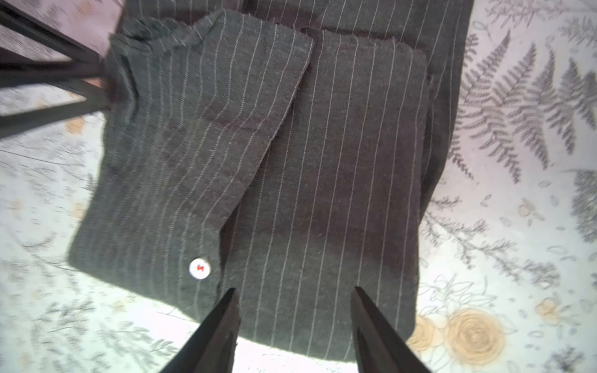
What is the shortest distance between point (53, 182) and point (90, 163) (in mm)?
50

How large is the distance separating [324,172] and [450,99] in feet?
0.35

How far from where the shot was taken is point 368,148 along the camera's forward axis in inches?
5.84

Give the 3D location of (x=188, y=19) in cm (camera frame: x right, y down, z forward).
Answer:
(-8.0, -11.5, 15.7)

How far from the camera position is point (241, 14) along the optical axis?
12.8cm

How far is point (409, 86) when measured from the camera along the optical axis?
14.8 cm

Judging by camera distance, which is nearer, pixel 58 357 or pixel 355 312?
pixel 355 312

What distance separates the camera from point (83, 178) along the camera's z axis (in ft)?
0.68

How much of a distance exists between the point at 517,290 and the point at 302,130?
18.8 cm

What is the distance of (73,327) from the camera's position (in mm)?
211

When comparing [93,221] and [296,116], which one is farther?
[93,221]

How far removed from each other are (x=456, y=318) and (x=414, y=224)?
0.08 meters

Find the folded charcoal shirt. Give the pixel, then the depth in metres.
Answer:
(322, 162), 0.146 metres

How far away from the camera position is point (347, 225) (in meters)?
0.15

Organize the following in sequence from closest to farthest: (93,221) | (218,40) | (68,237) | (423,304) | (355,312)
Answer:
(355,312) < (218,40) < (423,304) < (93,221) < (68,237)

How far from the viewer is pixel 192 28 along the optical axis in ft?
0.45

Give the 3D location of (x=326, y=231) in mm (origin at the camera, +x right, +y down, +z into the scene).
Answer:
(22, 33, 147)

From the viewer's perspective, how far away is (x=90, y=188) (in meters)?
0.21
